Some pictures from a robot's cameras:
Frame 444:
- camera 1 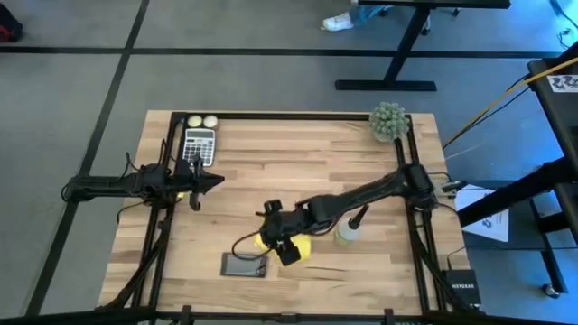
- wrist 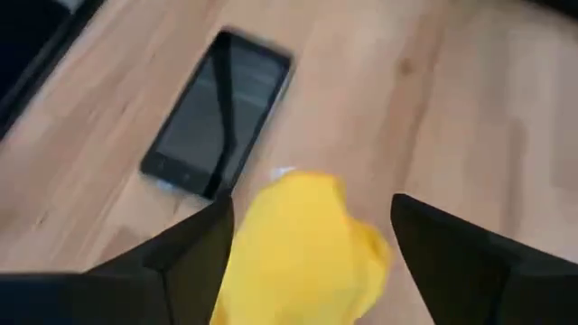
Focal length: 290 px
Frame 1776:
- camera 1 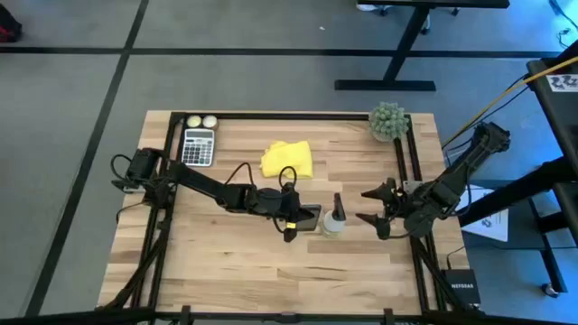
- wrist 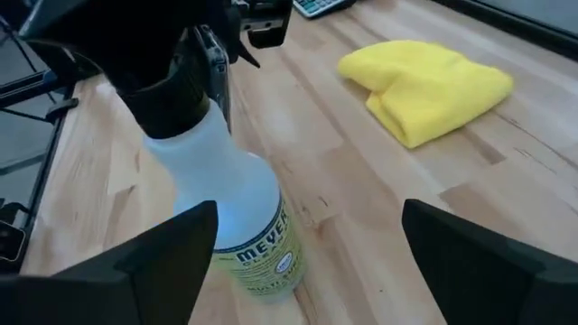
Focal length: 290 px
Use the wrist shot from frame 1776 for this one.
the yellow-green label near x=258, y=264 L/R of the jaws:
left
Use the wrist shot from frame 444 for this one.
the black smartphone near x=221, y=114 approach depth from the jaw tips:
148 mm
